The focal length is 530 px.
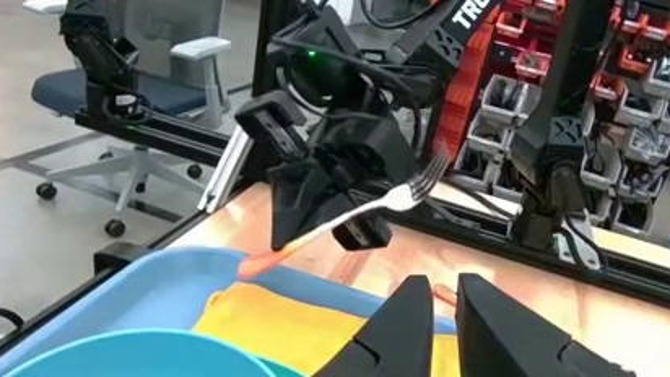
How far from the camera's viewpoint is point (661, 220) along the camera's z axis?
2.838 meters

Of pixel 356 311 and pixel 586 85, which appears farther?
pixel 586 85

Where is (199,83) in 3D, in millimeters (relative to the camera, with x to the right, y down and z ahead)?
(-532, -415, 2162)

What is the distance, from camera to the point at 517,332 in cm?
7.4

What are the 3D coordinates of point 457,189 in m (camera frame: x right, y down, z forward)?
(0.184, 0.002, 0.765)

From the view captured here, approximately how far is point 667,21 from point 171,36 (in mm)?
1959

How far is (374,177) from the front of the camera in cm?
46.2

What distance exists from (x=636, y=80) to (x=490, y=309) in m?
2.206

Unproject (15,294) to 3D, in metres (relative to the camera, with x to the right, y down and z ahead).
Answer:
(-0.982, 0.332, 1.709)

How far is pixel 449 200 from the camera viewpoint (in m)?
0.724

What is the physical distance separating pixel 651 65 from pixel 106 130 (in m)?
1.897

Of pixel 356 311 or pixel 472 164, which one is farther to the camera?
pixel 472 164

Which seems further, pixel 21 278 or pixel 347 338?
pixel 21 278

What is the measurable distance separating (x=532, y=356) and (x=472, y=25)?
48.6 cm

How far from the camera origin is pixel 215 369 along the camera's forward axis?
0.994ft

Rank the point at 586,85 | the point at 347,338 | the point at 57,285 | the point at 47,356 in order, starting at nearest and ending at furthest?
the point at 47,356 < the point at 347,338 < the point at 586,85 < the point at 57,285

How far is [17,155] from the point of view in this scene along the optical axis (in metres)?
2.587

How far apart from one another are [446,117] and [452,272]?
2.105m

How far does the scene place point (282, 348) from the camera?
0.417 metres

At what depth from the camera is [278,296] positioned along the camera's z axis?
47.2 cm

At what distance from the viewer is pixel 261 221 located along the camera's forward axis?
2.019 ft

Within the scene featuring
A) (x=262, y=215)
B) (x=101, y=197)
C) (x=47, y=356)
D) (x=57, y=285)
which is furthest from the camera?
(x=101, y=197)

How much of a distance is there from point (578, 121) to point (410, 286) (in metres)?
0.537
